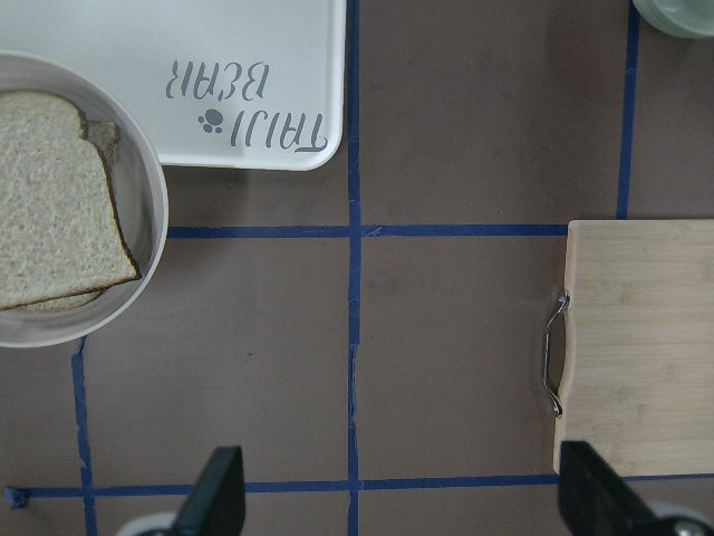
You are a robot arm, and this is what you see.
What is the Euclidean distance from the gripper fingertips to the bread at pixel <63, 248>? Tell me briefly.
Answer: Right now, the bread at pixel <63, 248> is 264 mm from the gripper tips.
